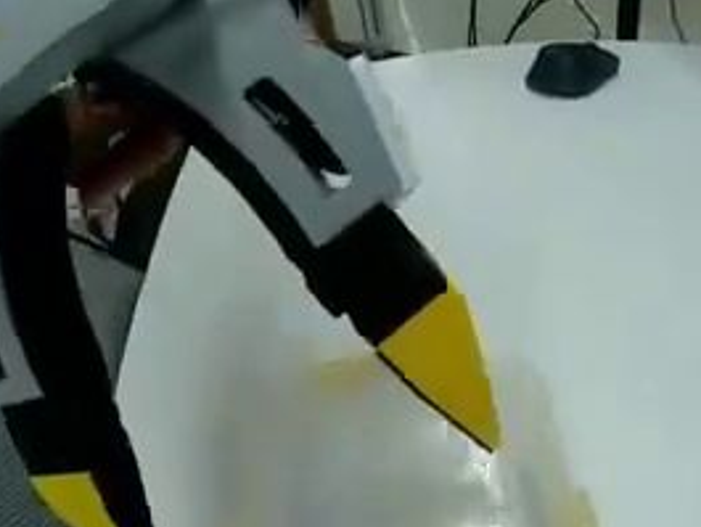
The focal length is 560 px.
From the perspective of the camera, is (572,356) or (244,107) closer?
(244,107)

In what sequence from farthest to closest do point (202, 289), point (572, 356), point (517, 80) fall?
point (517, 80)
point (202, 289)
point (572, 356)

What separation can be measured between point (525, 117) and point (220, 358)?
29.6cm

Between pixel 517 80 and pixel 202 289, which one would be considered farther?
pixel 517 80

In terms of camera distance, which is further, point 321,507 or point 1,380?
point 321,507

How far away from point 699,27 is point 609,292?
2185 mm

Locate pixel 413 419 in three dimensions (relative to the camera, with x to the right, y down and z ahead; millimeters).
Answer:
(30, 75, 259)

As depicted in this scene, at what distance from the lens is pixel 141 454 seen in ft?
0.935

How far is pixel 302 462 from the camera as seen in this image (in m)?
0.257

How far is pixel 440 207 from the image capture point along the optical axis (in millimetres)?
365

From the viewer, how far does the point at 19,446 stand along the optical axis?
0.132 m

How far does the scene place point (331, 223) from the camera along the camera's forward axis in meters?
0.106

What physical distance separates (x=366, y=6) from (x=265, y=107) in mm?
1840

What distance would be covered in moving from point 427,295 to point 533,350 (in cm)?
18.0

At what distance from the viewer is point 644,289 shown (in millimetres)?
283

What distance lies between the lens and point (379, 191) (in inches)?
4.18

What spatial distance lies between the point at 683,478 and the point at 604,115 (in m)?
0.313

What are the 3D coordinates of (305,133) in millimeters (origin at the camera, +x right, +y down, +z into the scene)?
(-9, -25, 104)

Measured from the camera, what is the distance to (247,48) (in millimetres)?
96

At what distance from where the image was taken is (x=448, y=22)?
73.23 inches

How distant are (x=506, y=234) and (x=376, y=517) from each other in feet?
0.622

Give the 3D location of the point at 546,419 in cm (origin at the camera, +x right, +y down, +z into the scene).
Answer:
(9.1, 7.2, 24.2)

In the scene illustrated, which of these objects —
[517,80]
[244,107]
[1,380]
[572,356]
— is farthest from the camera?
[517,80]
